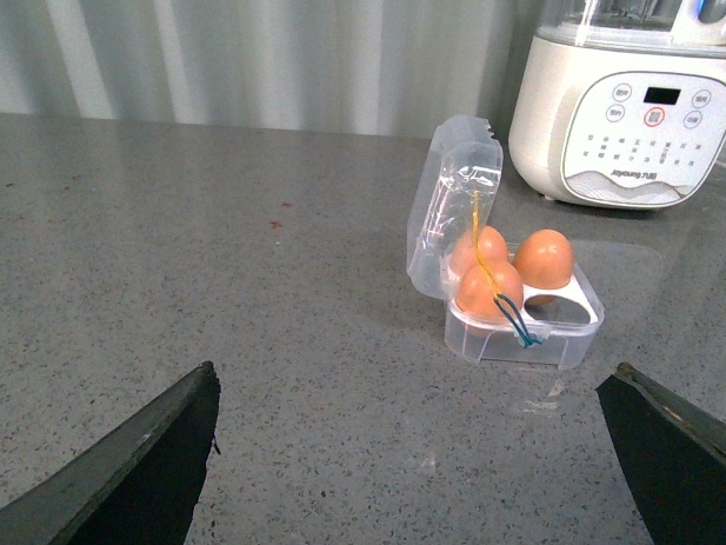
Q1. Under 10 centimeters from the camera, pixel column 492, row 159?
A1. nope

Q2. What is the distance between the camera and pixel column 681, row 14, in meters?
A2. Approximately 0.458 meters.

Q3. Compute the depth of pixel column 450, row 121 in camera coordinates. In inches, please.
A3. Depth: 11.5 inches.

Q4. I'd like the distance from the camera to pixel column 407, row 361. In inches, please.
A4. Somewhere near 11.9 inches.

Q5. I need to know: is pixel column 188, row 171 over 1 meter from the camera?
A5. nope

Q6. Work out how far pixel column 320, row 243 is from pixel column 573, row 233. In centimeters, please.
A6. About 26.2 centimeters.

